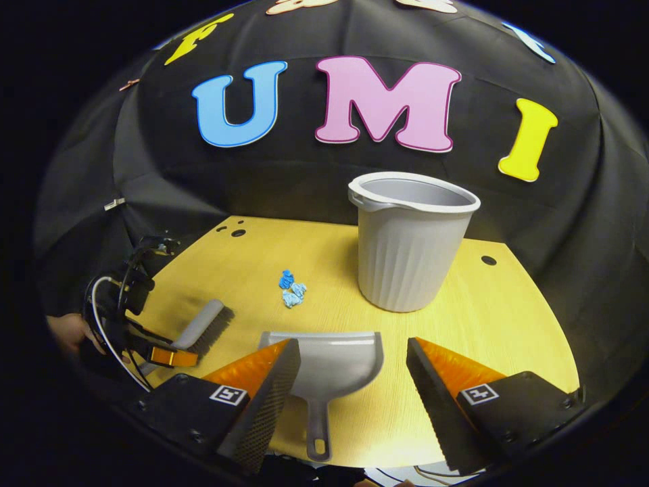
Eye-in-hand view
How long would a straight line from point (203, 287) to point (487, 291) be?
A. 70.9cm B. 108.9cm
A. 70.9cm
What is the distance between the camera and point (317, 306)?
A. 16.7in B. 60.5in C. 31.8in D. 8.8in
A. 16.7in
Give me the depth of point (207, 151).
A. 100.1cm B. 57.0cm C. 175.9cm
B. 57.0cm
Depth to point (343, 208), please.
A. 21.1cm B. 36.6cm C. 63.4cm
C. 63.4cm
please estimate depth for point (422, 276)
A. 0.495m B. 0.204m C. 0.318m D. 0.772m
C. 0.318m
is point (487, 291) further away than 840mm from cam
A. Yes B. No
B. No
